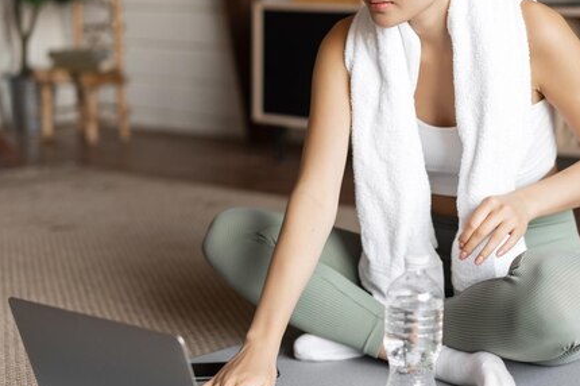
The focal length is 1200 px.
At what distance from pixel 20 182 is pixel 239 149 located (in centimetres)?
101

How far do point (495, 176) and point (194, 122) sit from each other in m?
3.43

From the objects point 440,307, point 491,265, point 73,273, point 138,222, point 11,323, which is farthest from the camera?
point 138,222

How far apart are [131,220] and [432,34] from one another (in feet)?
4.98

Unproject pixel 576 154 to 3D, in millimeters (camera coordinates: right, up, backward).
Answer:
(803, 108, -3337)

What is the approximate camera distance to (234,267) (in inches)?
72.3

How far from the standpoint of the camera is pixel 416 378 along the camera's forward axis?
1332 millimetres

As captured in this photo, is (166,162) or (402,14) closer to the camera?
(402,14)

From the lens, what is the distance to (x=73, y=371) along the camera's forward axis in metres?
1.37

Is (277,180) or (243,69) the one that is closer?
(277,180)

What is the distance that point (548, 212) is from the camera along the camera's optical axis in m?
1.58

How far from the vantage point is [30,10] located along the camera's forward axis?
207 inches

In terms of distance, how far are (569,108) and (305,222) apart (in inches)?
16.0

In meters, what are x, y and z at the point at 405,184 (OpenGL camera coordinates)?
(0.16, 0.01, -1.71)

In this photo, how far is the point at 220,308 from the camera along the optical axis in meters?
2.20

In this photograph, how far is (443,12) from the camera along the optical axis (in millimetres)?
1705

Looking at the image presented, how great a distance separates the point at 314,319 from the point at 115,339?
533mm

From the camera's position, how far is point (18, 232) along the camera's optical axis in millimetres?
2953

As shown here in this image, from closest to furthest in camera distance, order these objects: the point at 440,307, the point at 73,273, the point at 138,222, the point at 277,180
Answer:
the point at 440,307 < the point at 73,273 < the point at 138,222 < the point at 277,180

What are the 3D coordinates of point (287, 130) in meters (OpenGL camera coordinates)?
(-0.01, 0.24, -4.56)

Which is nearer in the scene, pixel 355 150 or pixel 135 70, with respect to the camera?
pixel 355 150

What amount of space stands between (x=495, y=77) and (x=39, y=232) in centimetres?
160

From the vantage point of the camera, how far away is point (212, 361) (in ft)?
5.94
